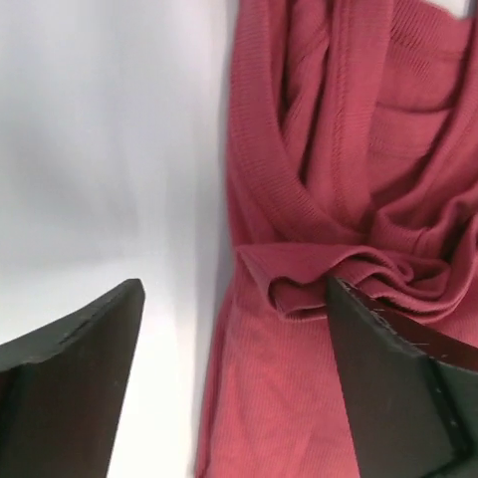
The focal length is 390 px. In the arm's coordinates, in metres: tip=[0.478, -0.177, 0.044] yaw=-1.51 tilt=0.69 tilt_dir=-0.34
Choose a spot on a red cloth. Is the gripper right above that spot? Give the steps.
Red cloth: at (363, 149)
Where the gripper would land: (212, 264)
Error right in the image ≈ 0.061 m
Error up in the image ≈ 0.049 m
Image right, in the arm's axes = (cos(yaw), sin(yaw)) = (cos(-1.51), sin(-1.51)) = (0.061, -0.998)
Image up, in the arm's axes = (-sin(yaw), cos(yaw)) = (0.998, 0.061)
Move = error right × image right + error up × image up = 0.061 × (0.061, -0.998) + 0.049 × (0.998, 0.061) = (0.053, -0.058) m
Target = tip + move = (0.478, -0.177) + (0.053, -0.058) = (0.531, -0.235) m
Distance to move = √(0.053² + (-0.058)²) = 0.079 m
Lined up (within 0.02 m)? 0.079 ≥ 0.02, so no
